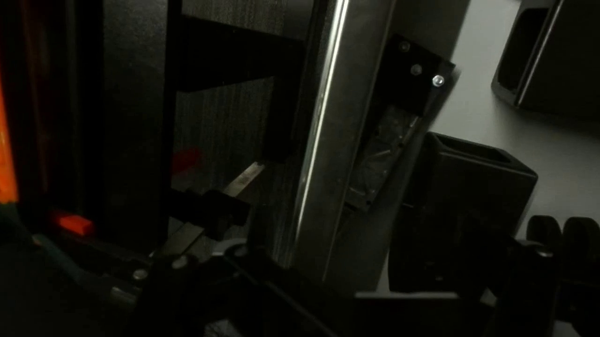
Which one is more distant from the lens: the spot at pixel (234,156) or the spot at pixel (479,198)? -> spot at pixel (234,156)
Quick one: depth of the spot at pixel (431,230)? (in cm) -> 17.2
For this image, determine the depth of the spot at pixel (428,230). (in cm) -> 17.2
